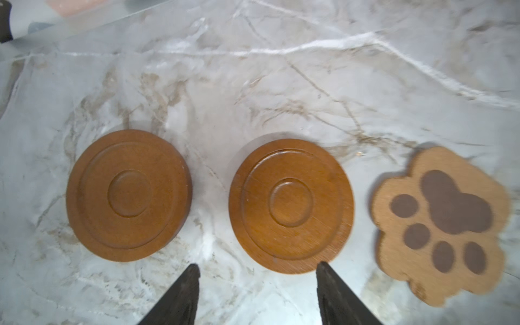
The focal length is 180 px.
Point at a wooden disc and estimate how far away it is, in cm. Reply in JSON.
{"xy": [291, 201], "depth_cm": 15.8}
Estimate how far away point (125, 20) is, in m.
0.186
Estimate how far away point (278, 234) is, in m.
0.156
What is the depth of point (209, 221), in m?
0.163
